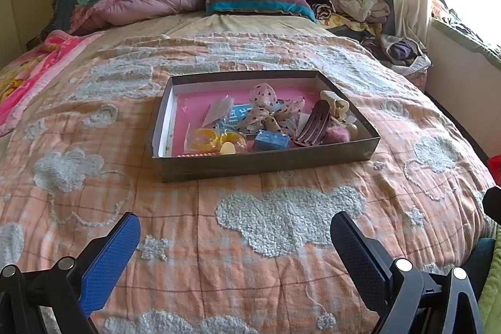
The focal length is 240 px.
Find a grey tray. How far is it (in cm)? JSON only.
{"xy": [265, 164], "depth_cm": 27.4}
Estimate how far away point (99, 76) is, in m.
0.52
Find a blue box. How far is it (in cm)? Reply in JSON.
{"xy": [271, 141], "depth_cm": 28.6}
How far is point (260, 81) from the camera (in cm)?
44.1
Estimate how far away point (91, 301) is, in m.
0.06
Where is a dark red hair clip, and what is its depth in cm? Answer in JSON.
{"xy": [314, 128], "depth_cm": 31.1}
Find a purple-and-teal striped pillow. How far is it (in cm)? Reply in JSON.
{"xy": [257, 0], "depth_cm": 107.7}
